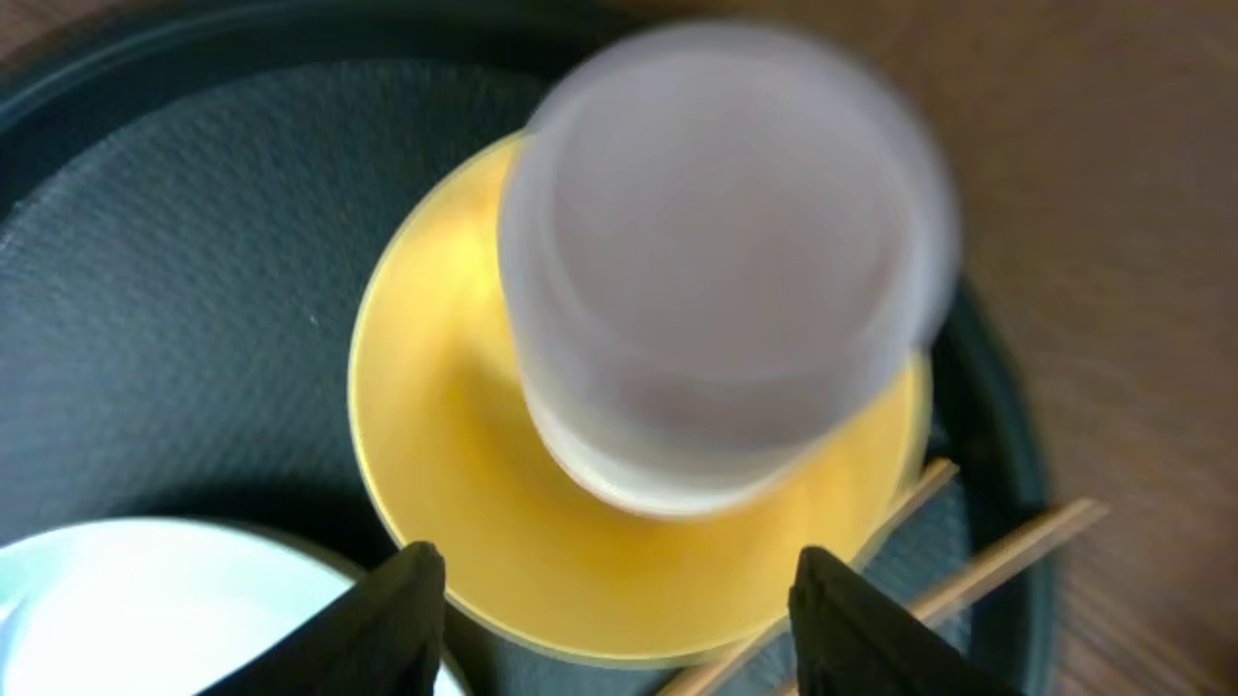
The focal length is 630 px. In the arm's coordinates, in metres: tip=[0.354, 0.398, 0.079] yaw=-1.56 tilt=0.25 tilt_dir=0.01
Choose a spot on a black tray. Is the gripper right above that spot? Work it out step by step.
Black tray: at (229, 142)
Spot straight below the gripper: (613, 455)
Error right in the picture ≈ -0.105 m
Error up in the picture ≈ 0.074 m
Picture right, in the arm's axes = (cos(yaw), sin(yaw)) = (cos(-1.56), sin(-1.56)) = (0.011, -1.000)
Picture up, in the arm's axes = (-sin(yaw), cos(yaw)) = (1.000, 0.011)
Move = error right × picture right + error up × picture up = -0.105 × (0.011, -1.000) + 0.074 × (1.000, 0.011) = (0.073, 0.106) m
Target = tip + move = (0.354, 0.398) + (0.073, 0.106) = (0.427, 0.504) m
Distance to move = √(0.073² + 0.106²) = 0.129 m
Lined up (within 0.02 m)? 0.129 ≥ 0.02, so no
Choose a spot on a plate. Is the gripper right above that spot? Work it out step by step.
Plate: at (608, 586)
Spot straight below the gripper: (613, 455)
Error right in the picture ≈ -0.001 m
Error up in the picture ≈ -0.041 m
Picture right, in the arm's axes = (cos(yaw), sin(yaw)) = (cos(-1.56), sin(-1.56)) = (0.011, -1.000)
Picture up, in the arm's axes = (-sin(yaw), cos(yaw)) = (1.000, 0.011)
Move = error right × picture right + error up × picture up = -0.001 × (0.011, -1.000) + (-0.041) × (1.000, 0.011) = (-0.041, 0.001) m
Target = tip + move = (0.354, 0.398) + (-0.041, 0.001) = (0.313, 0.399) m
Distance to move = √((-0.041)² + 0.001²) = 0.041 m
Lined up (within 0.02 m)? 0.041 ≥ 0.02, so no
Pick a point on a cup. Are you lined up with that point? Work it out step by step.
Cup: at (728, 229)
Spot straight below the gripper: (613, 455)
Error right in the picture ≈ 0.023 m
Error up in the picture ≈ 0.052 m
Picture right, in the arm's axes = (cos(yaw), sin(yaw)) = (cos(-1.56), sin(-1.56)) = (0.011, -1.000)
Picture up, in the arm's axes = (-sin(yaw), cos(yaw)) = (1.000, 0.011)
Move = error right × picture right + error up × picture up = 0.023 × (0.011, -1.000) + 0.052 × (1.000, 0.011) = (0.052, -0.022) m
Target = tip + move = (0.354, 0.398) + (0.052, -0.022) = (0.406, 0.376) m
Distance to move = √(0.052² + (-0.022)²) = 0.056 m
Lined up (within 0.02 m)? 0.056 ≥ 0.02, so no
